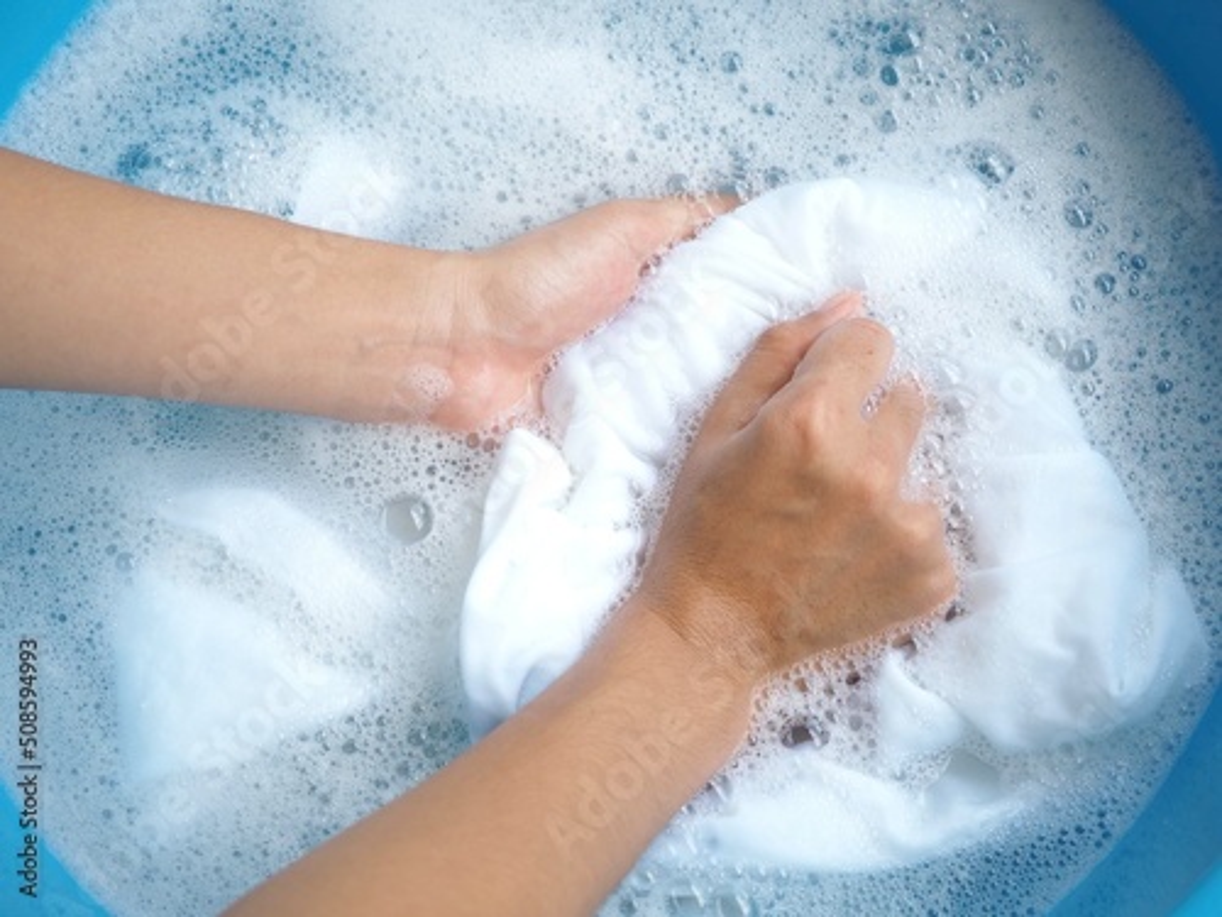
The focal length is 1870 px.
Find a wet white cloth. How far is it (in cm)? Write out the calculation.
Pixel: (1020, 504)
Edge pixels: (558, 365), (1137, 717)
Size in pixels = √((1137 − 558)² + (717 − 365)²) = 678 px
True size ≈ 23.0 cm
Distance from the camera = focal length × true size / size in pixels = 1870 × 23.0 / 678 = 63.4 cm
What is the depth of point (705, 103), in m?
0.720
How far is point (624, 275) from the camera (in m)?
0.665
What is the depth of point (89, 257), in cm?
60.3
